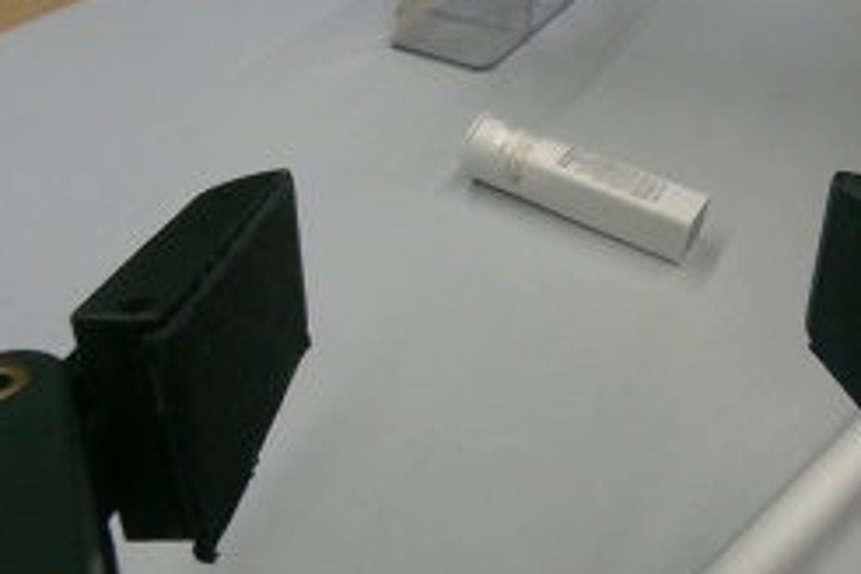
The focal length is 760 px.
Q: In photo terms, if a rope tied to the tube is pulled leftwards, does the tube move away from the centre or toward the centre?
[A] away from the centre
[B] toward the centre
A: [B] toward the centre
Q: Of the left or right border of the picture, which does the tube sit nearer to?
[A] right
[B] left
A: [A] right
